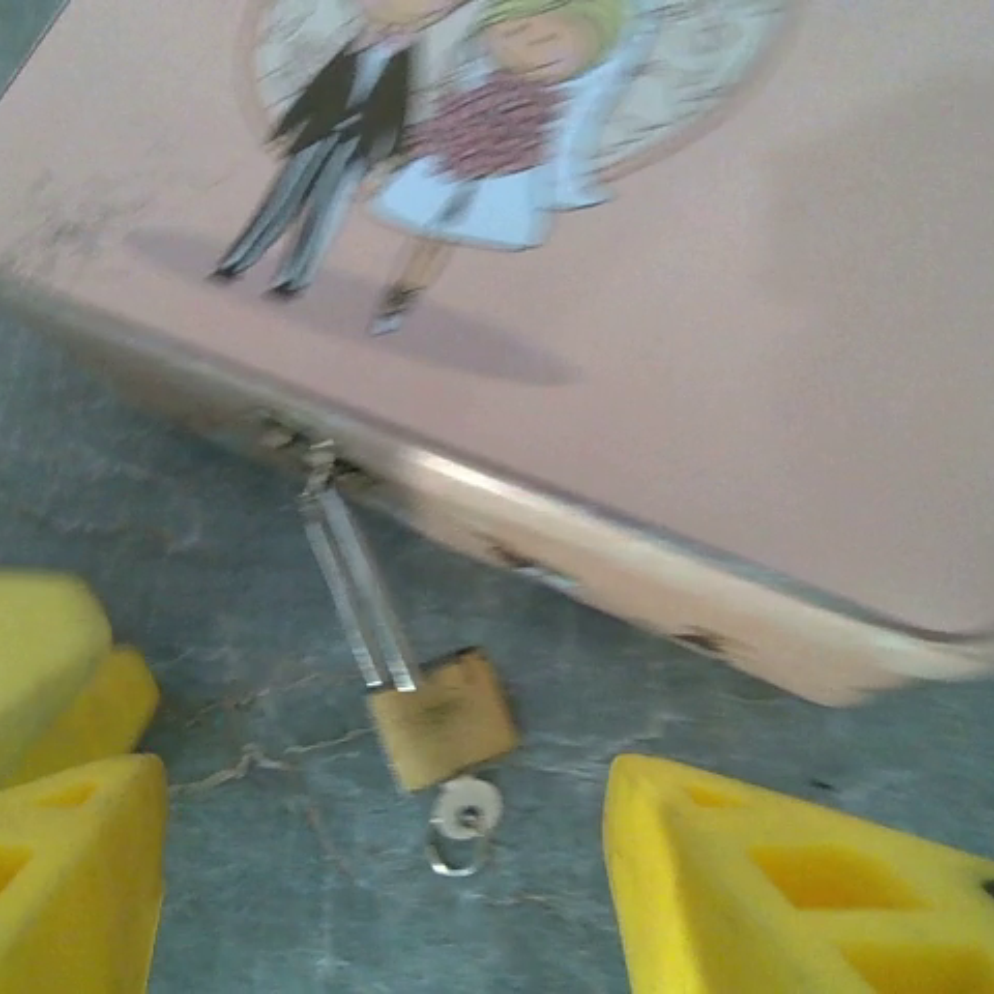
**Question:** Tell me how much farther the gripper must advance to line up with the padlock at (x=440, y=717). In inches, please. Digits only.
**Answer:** 3.1

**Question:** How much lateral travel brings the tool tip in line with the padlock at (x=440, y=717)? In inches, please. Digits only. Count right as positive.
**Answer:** +0.5

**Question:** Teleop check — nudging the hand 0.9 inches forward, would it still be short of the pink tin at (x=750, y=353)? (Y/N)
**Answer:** Y

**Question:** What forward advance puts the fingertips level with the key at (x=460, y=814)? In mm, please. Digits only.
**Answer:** 73

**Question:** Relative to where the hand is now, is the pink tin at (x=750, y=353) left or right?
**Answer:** right

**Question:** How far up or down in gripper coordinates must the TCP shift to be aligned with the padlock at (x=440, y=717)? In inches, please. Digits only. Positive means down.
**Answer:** +2.3

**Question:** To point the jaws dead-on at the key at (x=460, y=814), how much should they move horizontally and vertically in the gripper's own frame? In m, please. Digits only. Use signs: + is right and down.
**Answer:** [+0.018, +0.084]

